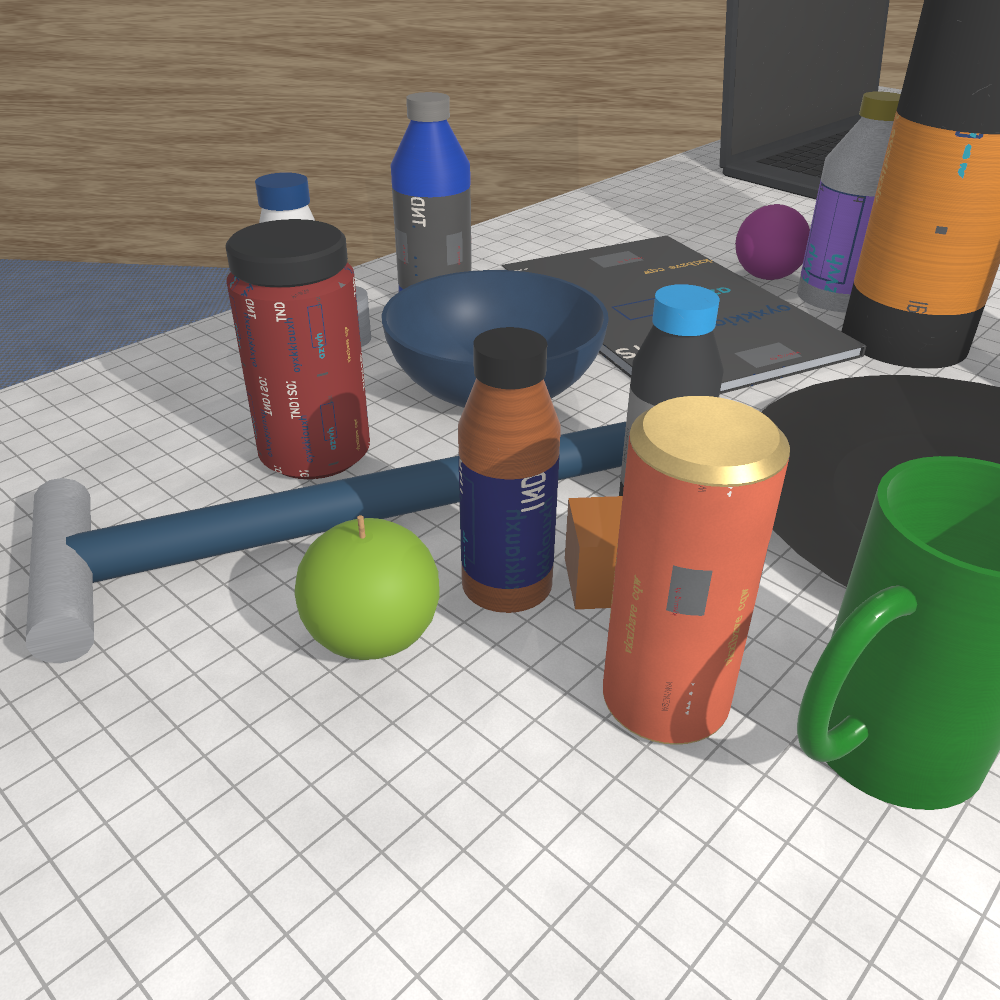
depth of the bottle at (508, 473)
Measure in centimeters.
Answer:
37.4 cm.
I want to know how far the hammer at (227, 531) is from the jar at (299, 345). Measure in centimeters.
Answer:
10.0 cm.
Please compare the point at (726, 132) and the point at (92, 563) and say which is nearer to the camera.
Answer:
The point at (92, 563).
From the camera's point of view, which is nearer: the point at (935, 316) or the jar at (299, 345)?
Answer:
The jar at (299, 345).
Guess how far the point at (655, 741) is from the lens. Measure in centimeters.
Answer:
35.6 cm.
closer one? the point at (234, 181) / the hammer at (227, 531)
Answer:
The hammer at (227, 531).
depth of the point at (673, 67)
Measure in centimeters.
Answer:
271.5 cm.
Let me know the depth of the point at (910, 732). Measure in centimeters.
Answer:
31.6 cm.
